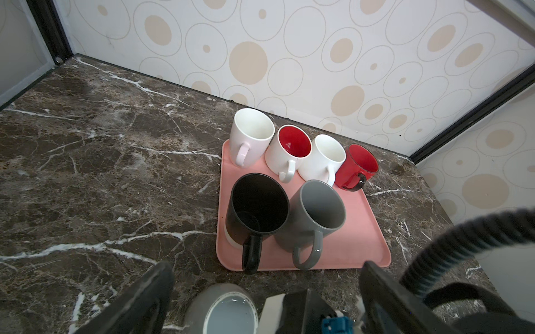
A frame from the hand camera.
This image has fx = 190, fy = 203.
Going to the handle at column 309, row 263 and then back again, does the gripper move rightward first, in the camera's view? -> yes
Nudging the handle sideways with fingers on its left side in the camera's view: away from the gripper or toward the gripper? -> away from the gripper
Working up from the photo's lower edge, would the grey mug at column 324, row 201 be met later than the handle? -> yes
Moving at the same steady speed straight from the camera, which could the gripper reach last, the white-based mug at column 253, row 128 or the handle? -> the white-based mug
